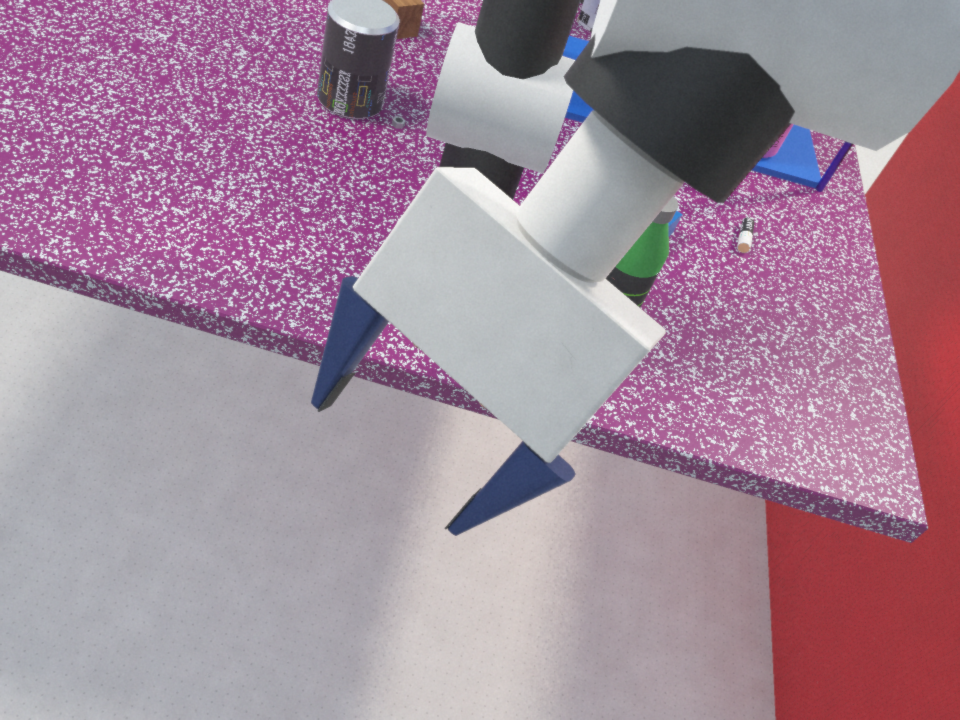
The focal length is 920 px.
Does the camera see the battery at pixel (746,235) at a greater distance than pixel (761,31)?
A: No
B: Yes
B: Yes
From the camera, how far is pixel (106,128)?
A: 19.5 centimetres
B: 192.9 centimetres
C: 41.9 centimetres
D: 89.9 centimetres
D: 89.9 centimetres
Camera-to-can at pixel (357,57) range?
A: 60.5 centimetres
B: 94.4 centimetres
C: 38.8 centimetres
B: 94.4 centimetres
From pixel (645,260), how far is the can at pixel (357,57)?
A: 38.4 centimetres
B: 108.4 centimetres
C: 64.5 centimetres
A: 38.4 centimetres
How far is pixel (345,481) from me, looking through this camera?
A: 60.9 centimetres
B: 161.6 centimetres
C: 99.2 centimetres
B: 161.6 centimetres
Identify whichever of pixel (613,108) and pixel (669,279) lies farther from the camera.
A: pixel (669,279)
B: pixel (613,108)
A: pixel (669,279)
